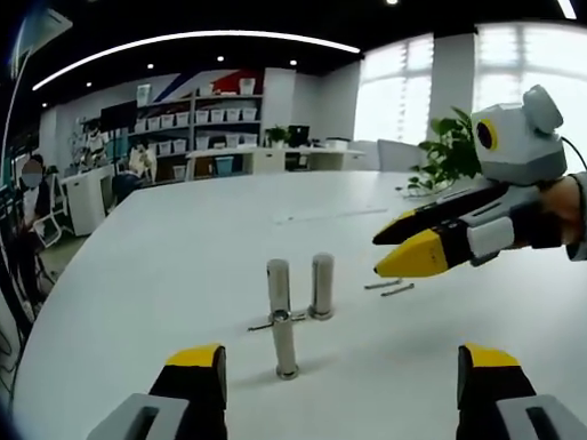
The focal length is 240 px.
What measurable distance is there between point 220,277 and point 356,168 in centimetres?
326.6

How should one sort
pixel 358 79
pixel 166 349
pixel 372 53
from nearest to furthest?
pixel 166 349
pixel 372 53
pixel 358 79

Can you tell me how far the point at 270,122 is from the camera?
500.6 cm

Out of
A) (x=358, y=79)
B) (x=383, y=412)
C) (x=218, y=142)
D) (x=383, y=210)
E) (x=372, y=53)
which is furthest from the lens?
(x=218, y=142)

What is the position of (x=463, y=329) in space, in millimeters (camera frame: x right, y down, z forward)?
(175, 114, 189)

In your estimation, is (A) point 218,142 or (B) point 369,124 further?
(A) point 218,142

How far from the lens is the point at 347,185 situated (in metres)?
0.863

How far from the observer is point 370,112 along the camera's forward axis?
3.735m

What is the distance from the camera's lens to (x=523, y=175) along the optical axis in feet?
0.351

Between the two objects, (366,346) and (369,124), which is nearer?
(366,346)

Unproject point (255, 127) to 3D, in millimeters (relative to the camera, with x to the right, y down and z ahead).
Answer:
(-865, -1967, 4883)

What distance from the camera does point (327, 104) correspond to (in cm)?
499.0

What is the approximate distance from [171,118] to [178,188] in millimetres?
4532

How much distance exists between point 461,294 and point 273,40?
5.349 meters

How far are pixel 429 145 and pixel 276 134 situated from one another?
2.772 meters

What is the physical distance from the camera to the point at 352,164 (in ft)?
10.703

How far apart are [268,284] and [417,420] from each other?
165 millimetres

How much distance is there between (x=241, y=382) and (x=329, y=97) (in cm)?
559.9

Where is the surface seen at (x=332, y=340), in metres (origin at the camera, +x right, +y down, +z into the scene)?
(0.033, 0.108, 0.198)

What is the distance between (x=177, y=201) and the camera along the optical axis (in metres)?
0.651

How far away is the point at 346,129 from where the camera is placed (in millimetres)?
4444

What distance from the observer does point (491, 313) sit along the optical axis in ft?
0.661
